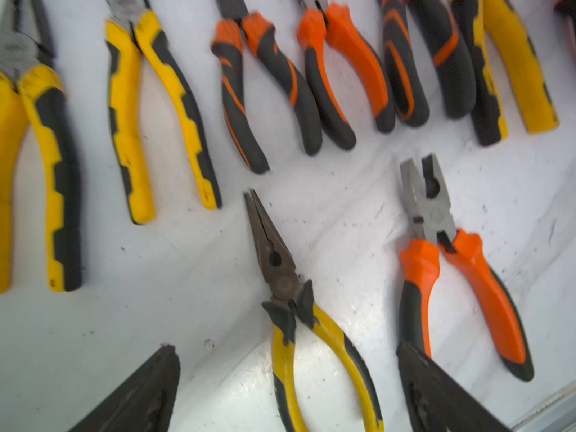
Q1. i need the depth for the spot at pixel (x=553, y=172)
A1. 19.7 cm

Q2. Which one is more distant from the lens: the spot at pixel (x=367, y=349) or the spot at pixel (x=568, y=197)?
A2. The spot at pixel (x=568, y=197)

Q3. The spot at pixel (x=284, y=167) — depth?
A3. 16.6 cm

Q4. how far away is the spot at pixel (x=16, y=137) from the camera in this shot
A4. 13.9 cm

